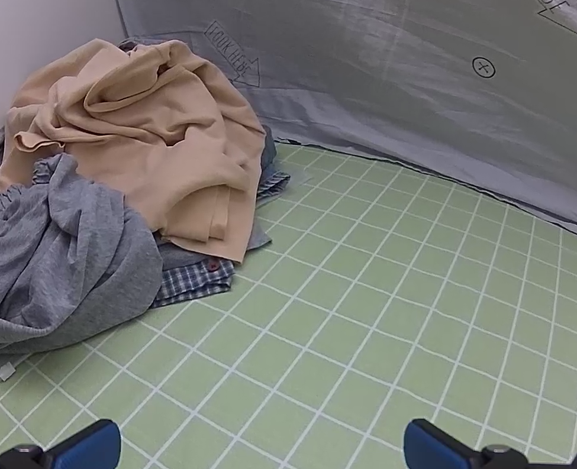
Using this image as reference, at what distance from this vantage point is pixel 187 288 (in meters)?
0.40

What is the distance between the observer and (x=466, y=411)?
288mm

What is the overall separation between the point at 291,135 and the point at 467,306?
0.40 m

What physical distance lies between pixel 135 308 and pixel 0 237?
16.2 cm

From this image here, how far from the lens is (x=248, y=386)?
313mm

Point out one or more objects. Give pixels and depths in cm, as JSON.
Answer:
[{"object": "crumpled grey garment", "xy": [32, 264], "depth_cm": 34.4}, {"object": "tan garment", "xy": [144, 140], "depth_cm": 47.1}, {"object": "grey printed sheet", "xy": [434, 34], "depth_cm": 48.9}, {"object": "blue plaid shirt", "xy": [197, 279], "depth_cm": 40.6}]

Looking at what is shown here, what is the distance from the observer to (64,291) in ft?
1.05

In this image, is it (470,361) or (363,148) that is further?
(363,148)

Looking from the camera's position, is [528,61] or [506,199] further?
[506,199]

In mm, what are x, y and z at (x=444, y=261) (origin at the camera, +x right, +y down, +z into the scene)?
(159, 24, 430)

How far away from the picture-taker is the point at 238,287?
40.5 centimetres

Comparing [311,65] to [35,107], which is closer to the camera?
[35,107]

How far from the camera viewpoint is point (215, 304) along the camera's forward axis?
0.39 metres

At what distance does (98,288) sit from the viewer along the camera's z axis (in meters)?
0.34

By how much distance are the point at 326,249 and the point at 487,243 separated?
0.598ft

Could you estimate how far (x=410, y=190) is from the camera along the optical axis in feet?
1.78

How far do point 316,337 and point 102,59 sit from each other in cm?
40.3

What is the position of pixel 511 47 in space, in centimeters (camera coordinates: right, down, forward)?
(25.7, -22.9, 43.7)
